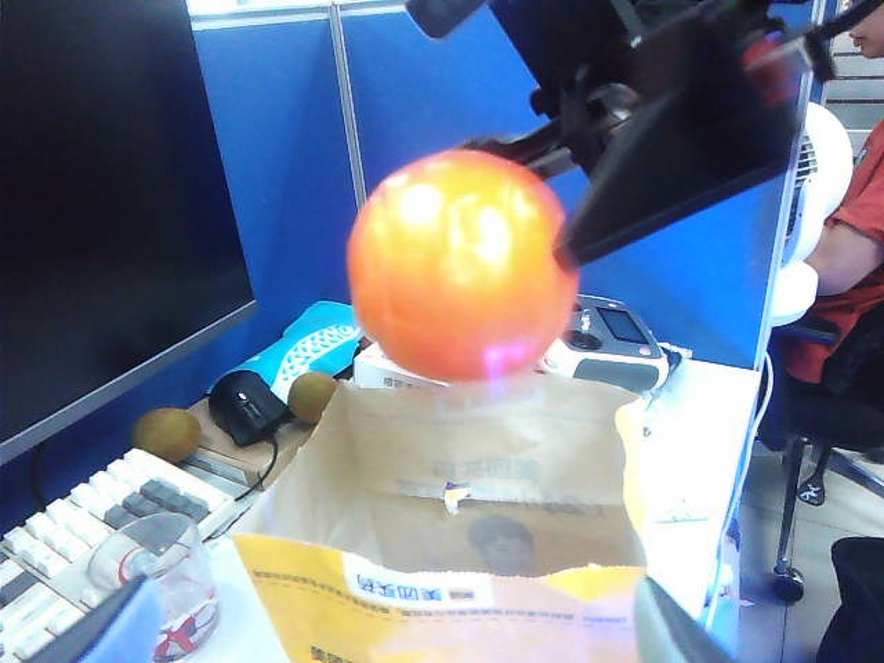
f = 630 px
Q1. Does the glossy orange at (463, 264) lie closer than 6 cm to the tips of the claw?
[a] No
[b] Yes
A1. [a]

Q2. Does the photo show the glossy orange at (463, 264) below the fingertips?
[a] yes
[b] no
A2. [b]

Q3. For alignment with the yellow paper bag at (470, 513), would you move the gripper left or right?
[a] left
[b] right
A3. [b]

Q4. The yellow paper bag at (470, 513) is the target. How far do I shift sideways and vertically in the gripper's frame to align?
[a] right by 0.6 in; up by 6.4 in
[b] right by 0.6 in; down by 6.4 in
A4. [b]

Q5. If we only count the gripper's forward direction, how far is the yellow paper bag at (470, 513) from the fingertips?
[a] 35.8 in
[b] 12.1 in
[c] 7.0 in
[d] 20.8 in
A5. [c]

